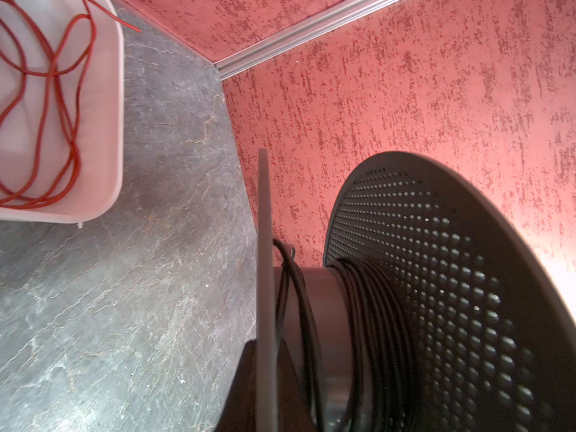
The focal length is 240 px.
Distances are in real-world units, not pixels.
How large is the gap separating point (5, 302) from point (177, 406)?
9.77 inches

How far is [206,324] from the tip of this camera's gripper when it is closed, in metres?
0.368

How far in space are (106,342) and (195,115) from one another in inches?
15.67

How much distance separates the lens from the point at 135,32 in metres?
0.357

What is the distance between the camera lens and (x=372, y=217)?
0.450ft

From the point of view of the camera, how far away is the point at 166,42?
0.430 metres

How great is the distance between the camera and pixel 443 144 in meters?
0.610

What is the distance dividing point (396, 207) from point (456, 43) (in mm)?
651

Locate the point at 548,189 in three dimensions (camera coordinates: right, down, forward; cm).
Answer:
(56.4, -5.5, 59.1)

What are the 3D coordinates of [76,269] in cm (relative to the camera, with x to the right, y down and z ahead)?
(-21.7, 5.1, 22.8)

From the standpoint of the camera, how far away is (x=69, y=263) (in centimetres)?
22.3

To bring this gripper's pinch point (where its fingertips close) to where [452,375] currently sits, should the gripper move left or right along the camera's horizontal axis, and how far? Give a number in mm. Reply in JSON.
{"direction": "right", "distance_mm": 62}

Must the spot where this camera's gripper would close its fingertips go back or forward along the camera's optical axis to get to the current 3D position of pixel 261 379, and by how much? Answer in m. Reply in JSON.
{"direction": "back", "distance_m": 0.030}

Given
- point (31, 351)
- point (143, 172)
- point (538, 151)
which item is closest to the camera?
point (31, 351)

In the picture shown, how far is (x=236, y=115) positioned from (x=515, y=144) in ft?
2.195

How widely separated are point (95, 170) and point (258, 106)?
1.734 ft

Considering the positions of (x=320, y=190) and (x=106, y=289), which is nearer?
(x=106, y=289)

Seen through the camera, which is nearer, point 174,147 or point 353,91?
point 174,147

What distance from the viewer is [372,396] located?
100mm

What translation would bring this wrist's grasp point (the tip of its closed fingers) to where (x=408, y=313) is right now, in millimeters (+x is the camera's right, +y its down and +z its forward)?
(59, -13, 11)

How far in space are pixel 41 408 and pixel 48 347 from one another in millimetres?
45

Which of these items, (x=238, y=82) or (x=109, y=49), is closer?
(x=109, y=49)

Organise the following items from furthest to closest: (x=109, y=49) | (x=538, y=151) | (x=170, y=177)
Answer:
1. (x=538, y=151)
2. (x=170, y=177)
3. (x=109, y=49)

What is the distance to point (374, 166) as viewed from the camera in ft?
0.443

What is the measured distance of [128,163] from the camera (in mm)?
308

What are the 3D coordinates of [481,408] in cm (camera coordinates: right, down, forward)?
(5.4, 5.1, 7.5)

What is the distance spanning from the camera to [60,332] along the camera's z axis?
0.681ft
